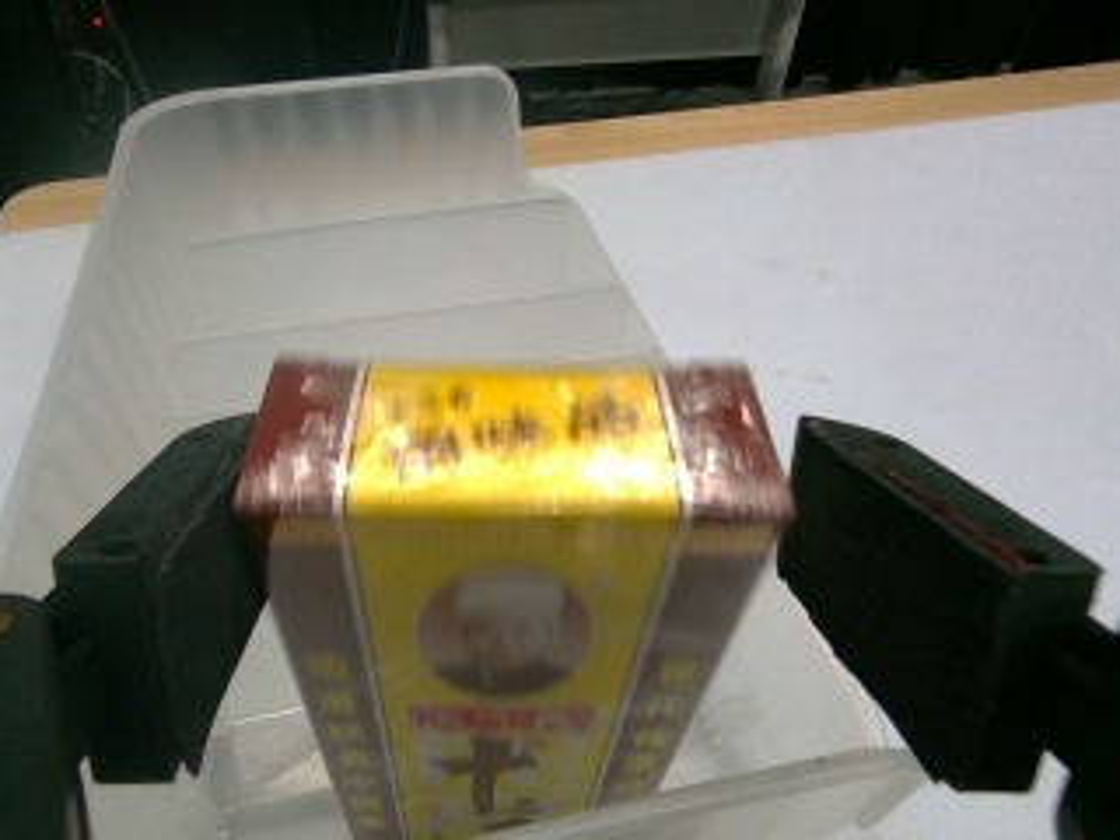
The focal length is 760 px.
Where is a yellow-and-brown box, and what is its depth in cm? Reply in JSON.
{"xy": [523, 516], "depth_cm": 6.9}
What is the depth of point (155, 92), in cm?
149.7
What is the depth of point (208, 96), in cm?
24.3
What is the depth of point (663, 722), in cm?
9.6
